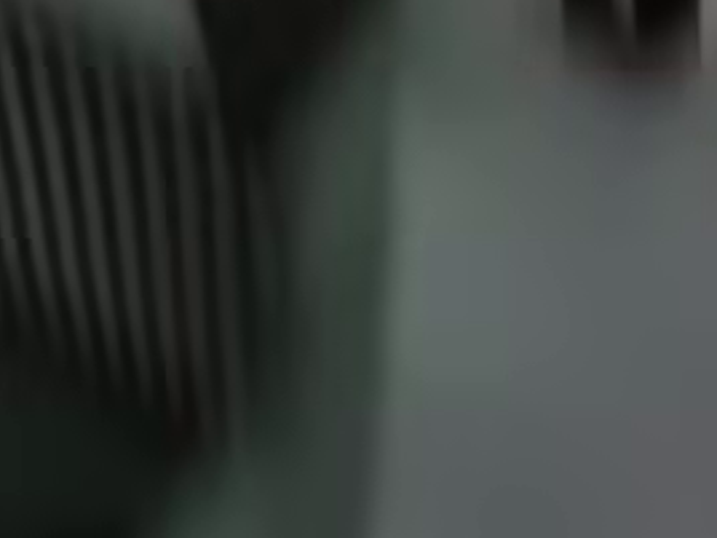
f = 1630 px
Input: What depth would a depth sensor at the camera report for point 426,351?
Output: 43.8 centimetres
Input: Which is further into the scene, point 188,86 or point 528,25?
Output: point 528,25
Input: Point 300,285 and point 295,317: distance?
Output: 0.8 centimetres
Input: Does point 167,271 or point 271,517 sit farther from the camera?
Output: point 167,271
